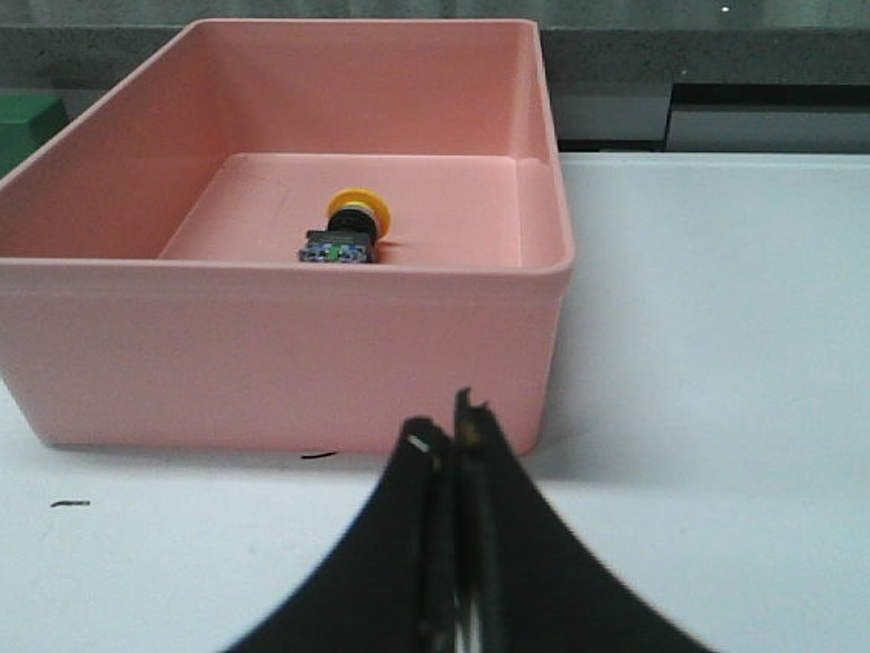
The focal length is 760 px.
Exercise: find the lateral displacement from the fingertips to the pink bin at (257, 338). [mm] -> Left 72 millimetres.
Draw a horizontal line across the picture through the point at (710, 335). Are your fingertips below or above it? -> Below.
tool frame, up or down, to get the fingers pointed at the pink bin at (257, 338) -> Down.
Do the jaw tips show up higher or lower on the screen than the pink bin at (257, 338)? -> Lower.
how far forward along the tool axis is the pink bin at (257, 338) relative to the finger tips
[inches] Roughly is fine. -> 6 inches.
